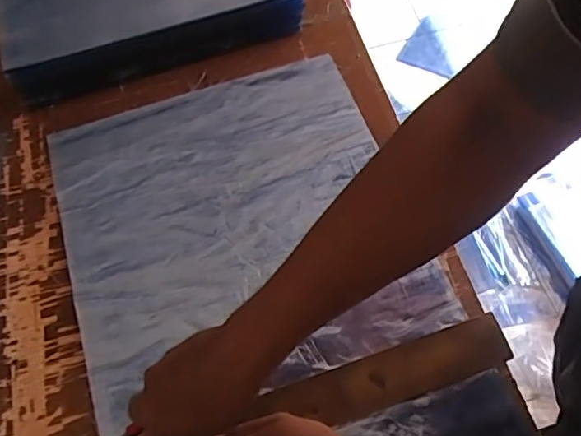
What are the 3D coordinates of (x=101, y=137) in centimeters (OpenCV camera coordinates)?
(-22.8, -9.7, 66.4)

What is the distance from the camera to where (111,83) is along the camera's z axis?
70.9 cm

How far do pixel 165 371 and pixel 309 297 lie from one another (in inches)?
5.65

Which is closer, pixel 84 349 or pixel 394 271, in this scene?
pixel 394 271

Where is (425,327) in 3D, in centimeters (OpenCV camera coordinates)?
(13.3, 10.9, 54.6)

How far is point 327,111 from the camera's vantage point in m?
0.678

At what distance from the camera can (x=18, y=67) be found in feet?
2.122

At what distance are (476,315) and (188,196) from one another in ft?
1.100

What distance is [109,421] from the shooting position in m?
0.512

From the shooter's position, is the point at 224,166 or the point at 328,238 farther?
the point at 224,166

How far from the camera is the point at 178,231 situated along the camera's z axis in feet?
1.986

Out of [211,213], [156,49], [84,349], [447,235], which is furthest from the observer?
[156,49]

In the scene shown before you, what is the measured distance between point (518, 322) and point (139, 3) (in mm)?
1210

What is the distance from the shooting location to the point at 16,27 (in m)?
0.671

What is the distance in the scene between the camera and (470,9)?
2.326 meters

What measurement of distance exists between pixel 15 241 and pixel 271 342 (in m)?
0.375

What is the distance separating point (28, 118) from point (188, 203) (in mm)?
256

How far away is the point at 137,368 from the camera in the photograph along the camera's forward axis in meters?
0.539

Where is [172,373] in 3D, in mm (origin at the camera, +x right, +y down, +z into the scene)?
(-94, 124, 442)

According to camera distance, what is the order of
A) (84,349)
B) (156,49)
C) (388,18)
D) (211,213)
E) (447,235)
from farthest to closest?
(388,18) > (156,49) > (211,213) > (84,349) > (447,235)

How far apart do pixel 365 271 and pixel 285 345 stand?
7.9cm

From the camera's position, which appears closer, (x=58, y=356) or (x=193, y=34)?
(x=58, y=356)

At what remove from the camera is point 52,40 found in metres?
0.654
